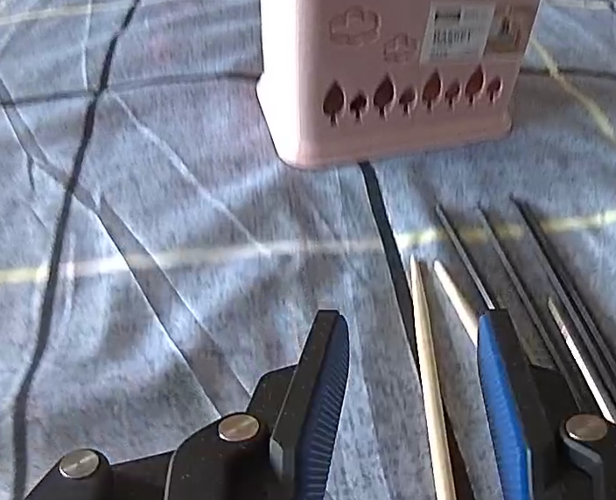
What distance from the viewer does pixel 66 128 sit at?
30.9cm

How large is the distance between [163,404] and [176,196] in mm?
113

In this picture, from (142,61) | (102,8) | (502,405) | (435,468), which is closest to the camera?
(502,405)

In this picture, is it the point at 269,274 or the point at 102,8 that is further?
the point at 102,8

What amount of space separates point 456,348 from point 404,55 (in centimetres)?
14.6

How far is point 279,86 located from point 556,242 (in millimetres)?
169

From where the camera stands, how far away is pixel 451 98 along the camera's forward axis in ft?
0.94

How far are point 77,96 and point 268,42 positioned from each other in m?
0.14

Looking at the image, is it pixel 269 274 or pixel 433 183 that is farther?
pixel 433 183

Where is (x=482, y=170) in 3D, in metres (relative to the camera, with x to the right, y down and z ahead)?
(0.096, -0.044, 0.286)

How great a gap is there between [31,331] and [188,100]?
17.7 cm

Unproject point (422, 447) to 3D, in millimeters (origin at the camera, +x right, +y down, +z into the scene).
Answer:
(39, 74, 187)

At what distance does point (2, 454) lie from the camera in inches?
6.98

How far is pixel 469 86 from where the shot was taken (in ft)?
0.93

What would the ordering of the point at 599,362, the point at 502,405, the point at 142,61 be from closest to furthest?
1. the point at 502,405
2. the point at 599,362
3. the point at 142,61

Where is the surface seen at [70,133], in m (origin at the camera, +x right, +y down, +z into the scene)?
(-0.150, -0.066, 0.306)

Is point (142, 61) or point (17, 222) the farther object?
point (142, 61)

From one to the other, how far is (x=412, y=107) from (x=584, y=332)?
151 millimetres

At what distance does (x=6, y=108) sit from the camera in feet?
1.06

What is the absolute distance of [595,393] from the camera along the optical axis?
0.635 feet

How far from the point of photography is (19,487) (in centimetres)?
17.0

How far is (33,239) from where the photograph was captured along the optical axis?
0.822 ft

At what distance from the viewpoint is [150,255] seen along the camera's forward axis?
245 millimetres
